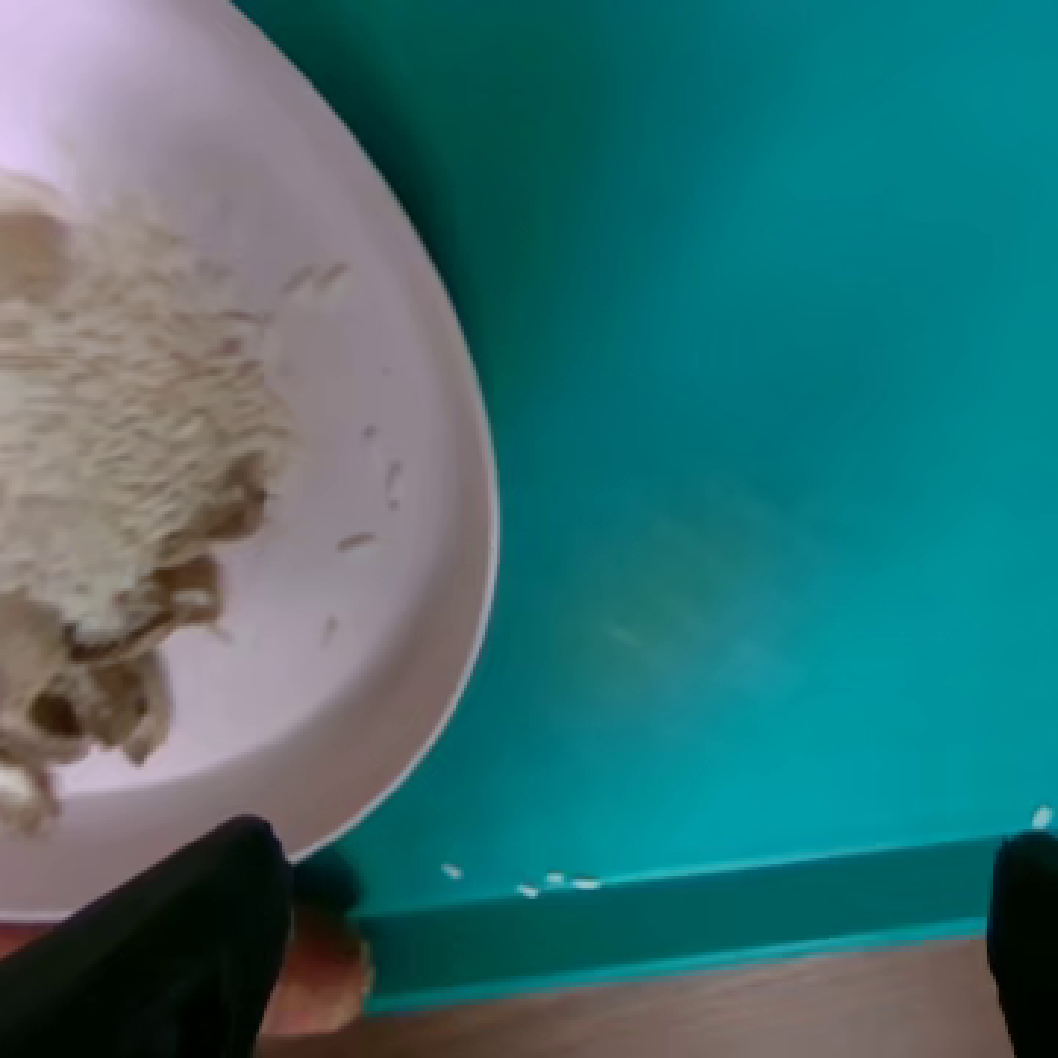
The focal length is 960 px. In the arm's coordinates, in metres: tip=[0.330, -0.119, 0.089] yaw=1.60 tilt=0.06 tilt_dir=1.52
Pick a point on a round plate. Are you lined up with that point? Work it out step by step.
Round plate: at (121, 92)
Going straight down, the gripper lands at: (610, 493)
Offset right in the picture ≈ -0.069 m
Offset up in the picture ≈ 0.068 m
Picture right, in the arm's axes = (cos(yaw), sin(yaw)) = (cos(1.60), sin(1.60)) = (-0.029, 1.000)
Picture up, in the arm's axes = (-sin(yaw), cos(yaw)) = (-1.000, -0.029)
Move = offset right × picture right + offset up × picture up = -0.069 × (-0.029, 1.000) + 0.068 × (-1.000, -0.029) = (-0.066, -0.071) m
Target = tip + move = (0.330, -0.119) + (-0.066, -0.071) = (0.264, -0.190) m
Length of the move = √((-0.066)² + (-0.071)²) = 0.097 m
Lined up (within 0.02 m)? 0.097 ≥ 0.02, so no
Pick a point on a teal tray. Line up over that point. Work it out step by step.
Teal tray: at (1024, 318)
Going straight down, the gripper lands at: (610, 493)
Offset right in the picture ≈ 0.073 m
Offset up in the picture ≈ 0.033 m
Picture right, in the arm's axes = (cos(yaw), sin(yaw)) = (cos(1.60), sin(1.60)) = (-0.029, 1.000)
Picture up, in the arm's axes = (-sin(yaw), cos(yaw)) = (-1.000, -0.029)
Move = offset right × picture right + offset up × picture up = 0.073 × (-0.029, 1.000) + 0.033 × (-1.000, -0.029) = (-0.035, 0.072) m
Target = tip + move = (0.330, -0.119) + (-0.035, 0.072) = (0.295, -0.047) m
Length of the move = √((-0.035)² + 0.072²) = 0.080 m
Lined up to begin with (within 0.02 m)? 0.080 ≥ 0.02, so no
